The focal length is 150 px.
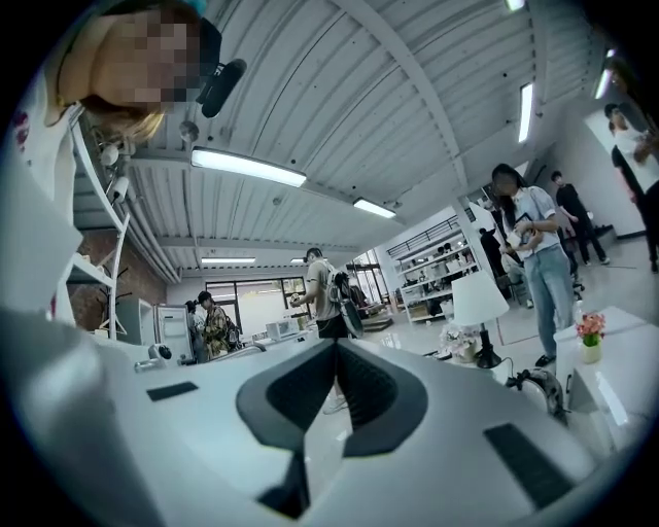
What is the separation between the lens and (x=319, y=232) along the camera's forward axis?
149.39 inches

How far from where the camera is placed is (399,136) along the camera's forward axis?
1704mm

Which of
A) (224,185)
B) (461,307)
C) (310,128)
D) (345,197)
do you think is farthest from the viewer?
(345,197)

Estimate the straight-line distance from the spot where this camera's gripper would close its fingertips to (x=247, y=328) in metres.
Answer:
5.347

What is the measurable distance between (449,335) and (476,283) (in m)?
0.262

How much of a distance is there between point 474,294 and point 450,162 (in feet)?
9.866

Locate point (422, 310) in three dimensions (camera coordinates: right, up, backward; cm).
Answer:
(221.9, -121.3, -343.8)

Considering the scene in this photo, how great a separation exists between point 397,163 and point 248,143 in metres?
2.200

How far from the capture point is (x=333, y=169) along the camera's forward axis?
2103mm

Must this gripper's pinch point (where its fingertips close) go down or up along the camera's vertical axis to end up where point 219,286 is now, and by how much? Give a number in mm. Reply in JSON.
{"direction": "down", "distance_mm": 747}

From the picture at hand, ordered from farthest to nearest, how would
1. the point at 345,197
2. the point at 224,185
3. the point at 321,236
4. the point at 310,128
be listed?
the point at 321,236 > the point at 345,197 > the point at 224,185 > the point at 310,128

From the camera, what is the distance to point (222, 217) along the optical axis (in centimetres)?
235.8

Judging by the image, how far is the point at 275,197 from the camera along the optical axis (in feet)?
7.651

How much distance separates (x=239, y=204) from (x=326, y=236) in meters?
2.344

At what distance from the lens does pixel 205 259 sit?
2819mm

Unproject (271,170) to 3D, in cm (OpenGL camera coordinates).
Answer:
(-65.4, 96.8, -144.5)

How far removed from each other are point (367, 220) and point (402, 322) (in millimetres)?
3207

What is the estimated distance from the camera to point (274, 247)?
365.4 centimetres

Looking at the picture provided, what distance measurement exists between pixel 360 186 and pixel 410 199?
1.486 meters

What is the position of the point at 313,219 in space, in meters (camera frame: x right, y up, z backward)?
(-0.417, 0.895, -3.242)

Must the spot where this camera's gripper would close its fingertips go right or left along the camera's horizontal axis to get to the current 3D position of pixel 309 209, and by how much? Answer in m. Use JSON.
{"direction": "left", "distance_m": 0.447}

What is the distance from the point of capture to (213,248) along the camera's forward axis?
2864 mm

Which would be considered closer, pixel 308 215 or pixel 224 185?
pixel 224 185

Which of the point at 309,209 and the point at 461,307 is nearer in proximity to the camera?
the point at 461,307

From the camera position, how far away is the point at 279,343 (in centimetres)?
208.3

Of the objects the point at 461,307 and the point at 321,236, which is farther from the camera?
the point at 321,236

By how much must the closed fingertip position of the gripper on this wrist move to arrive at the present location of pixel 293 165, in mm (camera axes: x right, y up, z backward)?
(-519, 1353, -1758)
